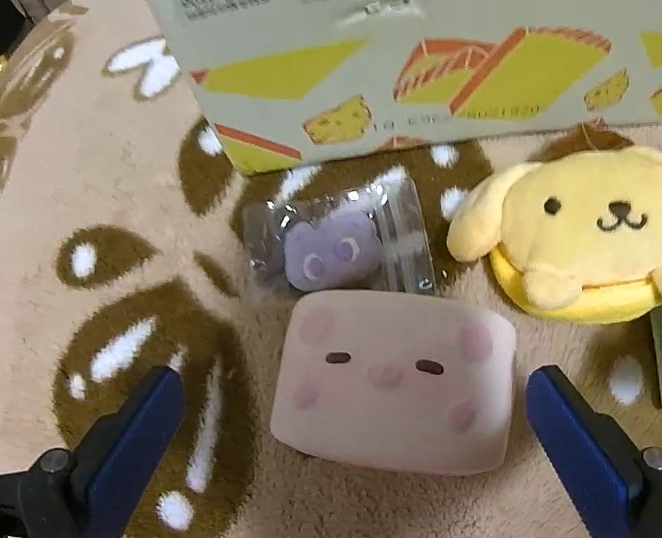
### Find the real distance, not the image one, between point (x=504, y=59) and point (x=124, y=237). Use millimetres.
Approximately 189 millimetres.

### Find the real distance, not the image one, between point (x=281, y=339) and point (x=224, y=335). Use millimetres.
Approximately 25 millimetres.

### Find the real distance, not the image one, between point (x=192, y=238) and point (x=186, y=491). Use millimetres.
Approximately 114 millimetres.

